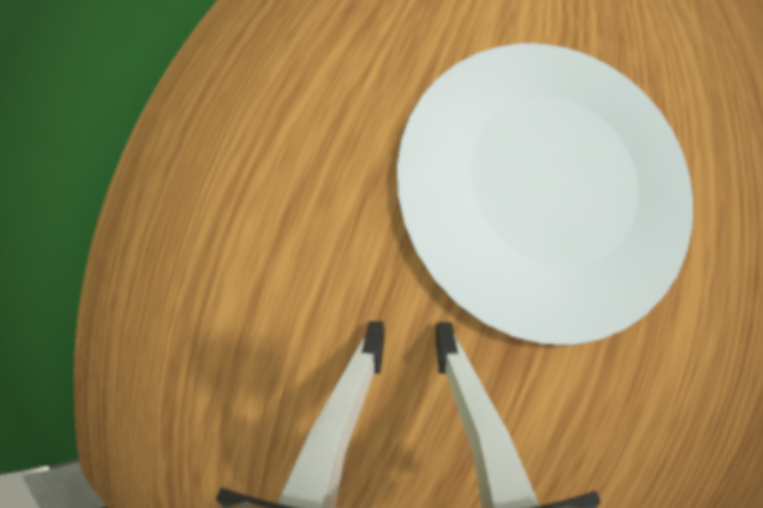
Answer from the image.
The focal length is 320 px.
- the plate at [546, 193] from gripper fingertips (centimetres): 12.3
- wrist-cam fingertip alignment to the spot at [684, 145] (centimetres): right: 22.8, up: 12.3
- horizontal and vertical end effector correction for the spot at [156, 213] (centimetres): left: 25.0, up: 5.5
- fingertip-to-spot at [177, 302] lateral offset (centimetres): left: 20.2
- end effector to the spot at [684, 145] axial (centimetres): 4.0
